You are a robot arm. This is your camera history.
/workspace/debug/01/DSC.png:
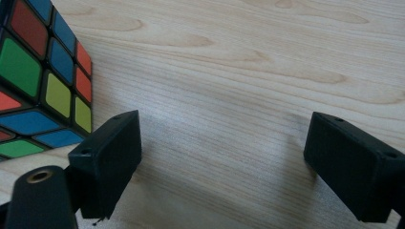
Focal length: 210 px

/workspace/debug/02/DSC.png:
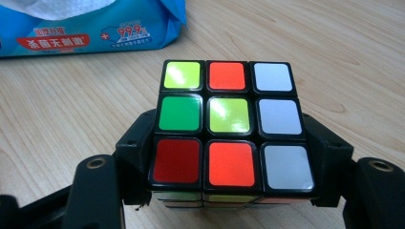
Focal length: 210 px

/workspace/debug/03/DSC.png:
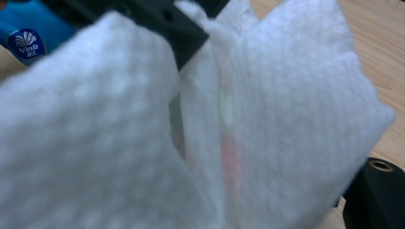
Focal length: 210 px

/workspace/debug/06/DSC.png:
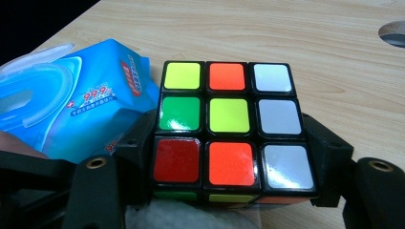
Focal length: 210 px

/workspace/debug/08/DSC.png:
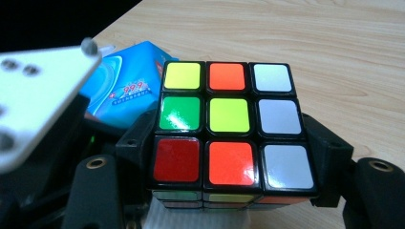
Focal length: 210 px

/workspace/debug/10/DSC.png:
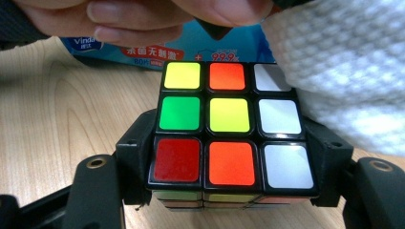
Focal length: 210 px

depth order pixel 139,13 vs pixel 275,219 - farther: Pixel 275,219.
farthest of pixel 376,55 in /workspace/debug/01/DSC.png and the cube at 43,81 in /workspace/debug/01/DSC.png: Pixel 376,55 in /workspace/debug/01/DSC.png.
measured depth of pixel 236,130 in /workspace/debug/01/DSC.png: 4 in.
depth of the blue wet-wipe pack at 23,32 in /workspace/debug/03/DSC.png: 7 in.
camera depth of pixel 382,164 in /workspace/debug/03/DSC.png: 3 in.
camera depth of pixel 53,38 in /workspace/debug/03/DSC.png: 7 in.
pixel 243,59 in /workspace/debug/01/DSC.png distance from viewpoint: 5 in.
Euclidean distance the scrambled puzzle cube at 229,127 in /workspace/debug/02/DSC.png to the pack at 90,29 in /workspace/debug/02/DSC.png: 7 in.
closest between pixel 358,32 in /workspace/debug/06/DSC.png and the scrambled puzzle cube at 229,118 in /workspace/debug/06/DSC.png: The scrambled puzzle cube at 229,118 in /workspace/debug/06/DSC.png.
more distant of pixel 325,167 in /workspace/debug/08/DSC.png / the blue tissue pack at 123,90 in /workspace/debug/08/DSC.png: The blue tissue pack at 123,90 in /workspace/debug/08/DSC.png.
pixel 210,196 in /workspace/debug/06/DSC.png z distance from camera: 3 in.
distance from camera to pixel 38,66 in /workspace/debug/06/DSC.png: 8 in.
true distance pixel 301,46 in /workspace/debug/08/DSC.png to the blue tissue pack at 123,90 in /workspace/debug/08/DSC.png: 9 in.
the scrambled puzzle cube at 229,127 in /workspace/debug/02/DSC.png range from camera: 3 in.
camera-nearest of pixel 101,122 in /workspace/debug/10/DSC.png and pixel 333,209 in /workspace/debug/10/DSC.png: Pixel 333,209 in /workspace/debug/10/DSC.png.
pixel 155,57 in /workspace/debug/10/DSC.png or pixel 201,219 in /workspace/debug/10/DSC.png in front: Pixel 201,219 in /workspace/debug/10/DSC.png.
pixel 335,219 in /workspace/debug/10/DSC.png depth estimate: 6 in.
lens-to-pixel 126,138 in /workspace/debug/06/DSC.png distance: 3 in.
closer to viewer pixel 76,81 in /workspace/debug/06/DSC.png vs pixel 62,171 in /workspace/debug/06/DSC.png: Pixel 62,171 in /workspace/debug/06/DSC.png.
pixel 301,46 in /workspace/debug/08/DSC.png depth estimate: 11 in.
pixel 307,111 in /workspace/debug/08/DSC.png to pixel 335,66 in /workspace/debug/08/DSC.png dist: 3 in.
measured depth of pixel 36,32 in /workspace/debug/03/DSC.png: 7 in.
